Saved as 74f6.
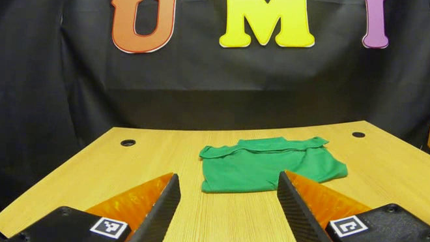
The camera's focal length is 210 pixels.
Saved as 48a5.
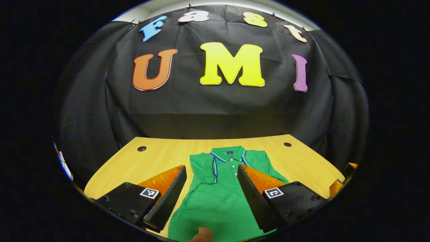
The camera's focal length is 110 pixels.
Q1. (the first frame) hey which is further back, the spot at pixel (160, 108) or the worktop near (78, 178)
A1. spot at pixel (160, 108)

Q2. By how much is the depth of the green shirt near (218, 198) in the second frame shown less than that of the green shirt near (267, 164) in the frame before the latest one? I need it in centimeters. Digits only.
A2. 28.4

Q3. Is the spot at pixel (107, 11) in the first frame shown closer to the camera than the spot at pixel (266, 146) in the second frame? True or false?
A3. false

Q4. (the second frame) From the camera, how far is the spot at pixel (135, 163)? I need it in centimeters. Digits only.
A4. 34.5

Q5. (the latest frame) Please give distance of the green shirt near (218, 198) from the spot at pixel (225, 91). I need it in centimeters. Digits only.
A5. 50.4

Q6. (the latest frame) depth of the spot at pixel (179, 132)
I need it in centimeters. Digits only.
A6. 58.3

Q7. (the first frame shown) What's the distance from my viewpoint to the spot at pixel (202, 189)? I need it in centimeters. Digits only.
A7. 43.2

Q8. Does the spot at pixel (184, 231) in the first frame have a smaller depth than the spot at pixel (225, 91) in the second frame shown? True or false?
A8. true

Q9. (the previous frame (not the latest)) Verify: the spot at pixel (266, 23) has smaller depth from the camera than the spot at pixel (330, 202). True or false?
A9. false

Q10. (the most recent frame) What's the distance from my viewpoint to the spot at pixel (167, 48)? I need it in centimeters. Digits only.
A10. 43.9

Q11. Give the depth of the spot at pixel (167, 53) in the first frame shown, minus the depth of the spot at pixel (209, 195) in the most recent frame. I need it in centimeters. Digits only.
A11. 45.6

